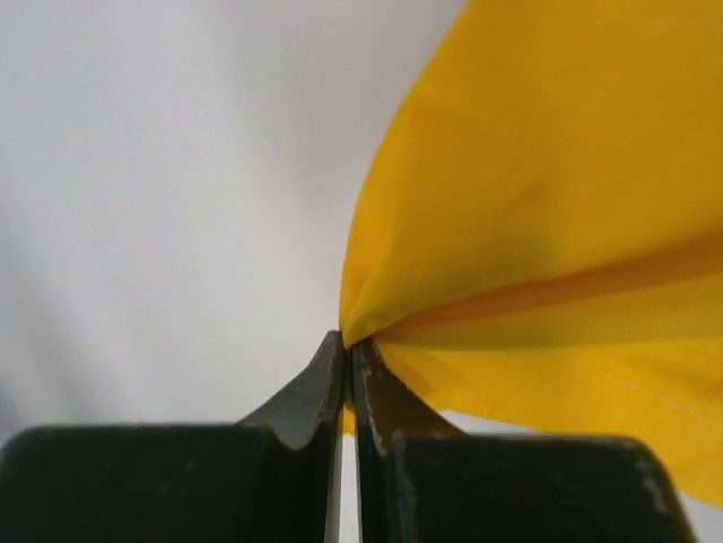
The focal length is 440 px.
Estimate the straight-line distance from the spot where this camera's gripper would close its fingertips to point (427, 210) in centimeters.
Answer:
5.2

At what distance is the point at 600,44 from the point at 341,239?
11.5 centimetres

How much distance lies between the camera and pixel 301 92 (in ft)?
0.57

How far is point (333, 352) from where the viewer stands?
117 millimetres

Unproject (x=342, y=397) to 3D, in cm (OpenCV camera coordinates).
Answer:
(-0.4, 2.4, 8.8)

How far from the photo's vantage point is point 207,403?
31.8 cm

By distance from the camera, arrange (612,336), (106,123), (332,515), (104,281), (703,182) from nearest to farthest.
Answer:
1. (332,515)
2. (703,182)
3. (612,336)
4. (106,123)
5. (104,281)

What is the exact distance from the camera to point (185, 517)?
30mm

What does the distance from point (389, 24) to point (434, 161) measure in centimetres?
4.7

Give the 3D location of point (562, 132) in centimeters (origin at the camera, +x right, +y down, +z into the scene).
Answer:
(6.1, -4.3, 13.4)

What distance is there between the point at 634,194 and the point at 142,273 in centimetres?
27.5

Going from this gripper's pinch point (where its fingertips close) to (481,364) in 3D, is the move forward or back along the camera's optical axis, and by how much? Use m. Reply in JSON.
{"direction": "forward", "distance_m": 0.023}

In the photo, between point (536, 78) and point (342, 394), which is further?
point (536, 78)

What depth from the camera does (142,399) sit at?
37.4 cm

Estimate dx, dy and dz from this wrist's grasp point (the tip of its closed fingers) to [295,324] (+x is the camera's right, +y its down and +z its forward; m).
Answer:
(-0.031, 0.005, 0.084)

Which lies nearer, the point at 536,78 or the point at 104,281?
the point at 536,78

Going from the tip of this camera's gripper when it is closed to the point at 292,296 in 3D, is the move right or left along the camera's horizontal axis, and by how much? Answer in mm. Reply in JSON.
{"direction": "left", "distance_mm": 32}

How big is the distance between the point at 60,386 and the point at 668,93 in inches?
22.12

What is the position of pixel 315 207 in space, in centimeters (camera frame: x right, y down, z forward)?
(-2.0, -3.0, 19.4)

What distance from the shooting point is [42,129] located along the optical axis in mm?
278

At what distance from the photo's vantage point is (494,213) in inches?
5.89

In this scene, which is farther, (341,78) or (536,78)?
(341,78)

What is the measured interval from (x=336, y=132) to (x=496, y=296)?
0.287 feet

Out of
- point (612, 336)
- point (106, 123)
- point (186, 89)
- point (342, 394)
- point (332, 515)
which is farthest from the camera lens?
point (106, 123)

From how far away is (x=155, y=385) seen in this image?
349mm

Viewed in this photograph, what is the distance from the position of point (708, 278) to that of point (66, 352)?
1.595 feet

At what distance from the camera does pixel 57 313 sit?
389 mm
